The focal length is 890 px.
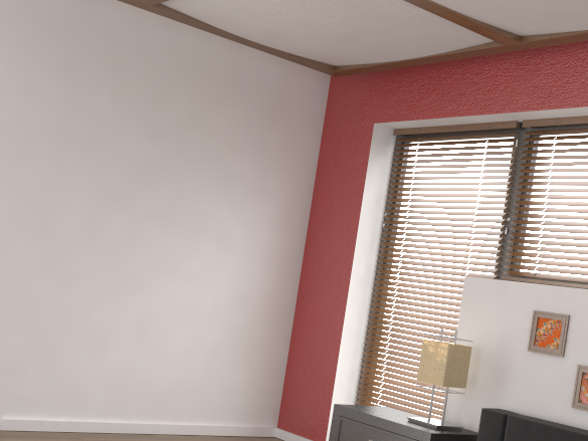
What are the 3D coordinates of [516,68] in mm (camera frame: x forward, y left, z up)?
(4847, -1186, 808)

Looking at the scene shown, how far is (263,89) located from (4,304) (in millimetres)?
2125

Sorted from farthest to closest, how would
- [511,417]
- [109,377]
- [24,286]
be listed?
[109,377], [24,286], [511,417]

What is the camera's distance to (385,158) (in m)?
5.73

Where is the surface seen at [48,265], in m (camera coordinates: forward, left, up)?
(4.88, 1.35, -0.25)

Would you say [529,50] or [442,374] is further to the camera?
[529,50]

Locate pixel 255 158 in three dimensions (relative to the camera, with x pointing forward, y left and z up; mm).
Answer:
(5715, 245, 396)

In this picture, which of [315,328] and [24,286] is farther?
[315,328]

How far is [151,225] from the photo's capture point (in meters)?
5.26

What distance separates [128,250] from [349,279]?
4.56 ft

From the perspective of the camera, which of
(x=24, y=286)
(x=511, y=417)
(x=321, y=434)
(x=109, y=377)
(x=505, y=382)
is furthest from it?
(x=321, y=434)

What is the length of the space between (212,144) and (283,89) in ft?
2.17

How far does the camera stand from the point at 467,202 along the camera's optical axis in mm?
5173

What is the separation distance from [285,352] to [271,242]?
75 cm

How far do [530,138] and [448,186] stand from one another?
0.64 metres

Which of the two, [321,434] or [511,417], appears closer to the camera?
[511,417]

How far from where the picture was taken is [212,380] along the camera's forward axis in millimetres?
5562

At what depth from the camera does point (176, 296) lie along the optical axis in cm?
538

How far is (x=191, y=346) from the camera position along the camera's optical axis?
5460 mm

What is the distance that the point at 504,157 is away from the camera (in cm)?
511

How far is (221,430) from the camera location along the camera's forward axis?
5.59m

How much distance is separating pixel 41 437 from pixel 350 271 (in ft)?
6.90

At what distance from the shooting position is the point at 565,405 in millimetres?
4137
